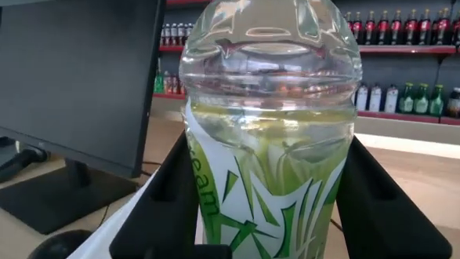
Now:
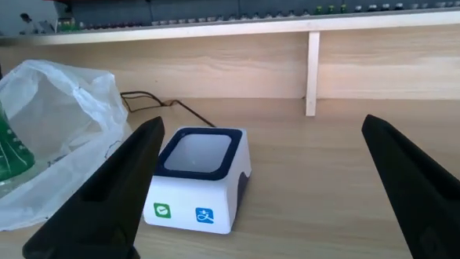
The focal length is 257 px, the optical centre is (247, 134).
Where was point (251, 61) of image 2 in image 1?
[446, 182]
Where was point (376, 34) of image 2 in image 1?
out of view
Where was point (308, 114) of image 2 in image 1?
out of view
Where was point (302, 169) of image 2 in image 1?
out of view
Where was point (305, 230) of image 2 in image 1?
out of view
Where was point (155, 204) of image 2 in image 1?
out of view
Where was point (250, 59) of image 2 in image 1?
[445, 179]
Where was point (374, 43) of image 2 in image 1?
out of view
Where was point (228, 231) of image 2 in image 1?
out of view
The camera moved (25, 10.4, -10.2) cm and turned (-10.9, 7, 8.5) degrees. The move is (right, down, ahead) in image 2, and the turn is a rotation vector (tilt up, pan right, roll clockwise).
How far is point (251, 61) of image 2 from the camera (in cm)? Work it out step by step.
Match in image 1: (446, 182)
Lens distortion: small
Without the rotation = (446, 182) rotated by (10.9, -7, -8.5) degrees = (400, 106)
Parallax in x = 400 - 251 = 149 px
Pixels from centre = 400 - 247 = 153 px
Depth = (focal length × move right - pixels from centre × move ahead) / parallax = (257 × 25 - 153 × (-10.2)) / 149 = (6425 - (-1560.6)) / 149 = 7985.6 / 149 = 53.6 cm
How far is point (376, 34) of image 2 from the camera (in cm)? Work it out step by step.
Match in image 1: out of view, so can't triangulate
Depth ≈ 45.2 cm
